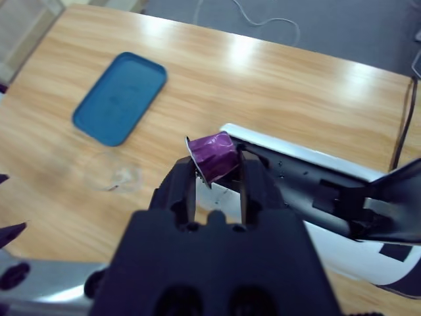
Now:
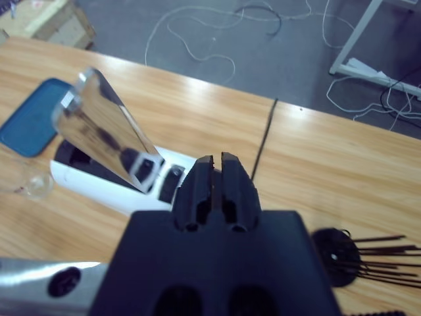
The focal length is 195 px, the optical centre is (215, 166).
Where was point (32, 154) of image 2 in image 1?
[115, 143]
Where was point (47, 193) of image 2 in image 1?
[136, 188]
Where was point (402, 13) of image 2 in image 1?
out of view
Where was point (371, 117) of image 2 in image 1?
out of view
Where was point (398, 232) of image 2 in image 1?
out of view
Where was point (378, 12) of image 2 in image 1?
out of view
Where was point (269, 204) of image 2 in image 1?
hidden
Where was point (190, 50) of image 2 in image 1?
[245, 13]
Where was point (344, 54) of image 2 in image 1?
out of view
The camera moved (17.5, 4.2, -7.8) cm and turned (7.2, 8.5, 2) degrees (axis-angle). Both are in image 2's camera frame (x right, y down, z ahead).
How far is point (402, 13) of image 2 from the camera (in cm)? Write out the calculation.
In image 1: out of view, so can't triangulate
Depth ≈ 181.5 cm
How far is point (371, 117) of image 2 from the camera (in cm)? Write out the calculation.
In image 1: out of view, so can't triangulate
Depth ≈ 137.7 cm
